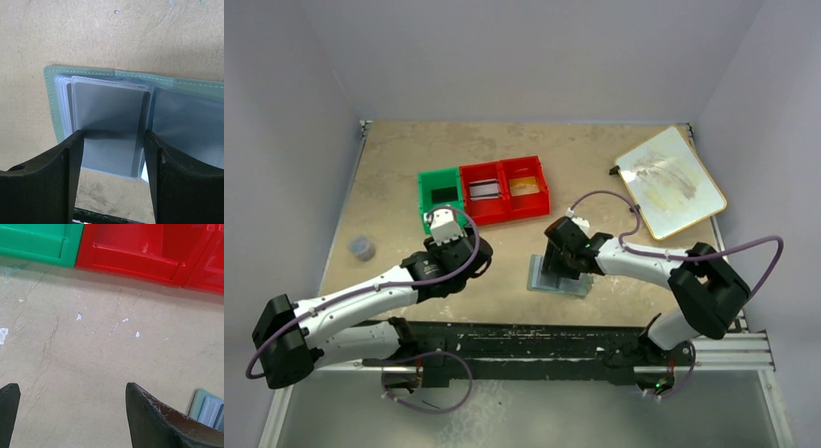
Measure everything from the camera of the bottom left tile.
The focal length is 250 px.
Along the approach axis only, how far from the fingertips to the red plastic bins at (x=145, y=245)? Roughly is fine. Spell it out. -> Eight inches.
Would the gripper have to move left or right to meet the red plastic bins at (x=145, y=245)? -> Right.
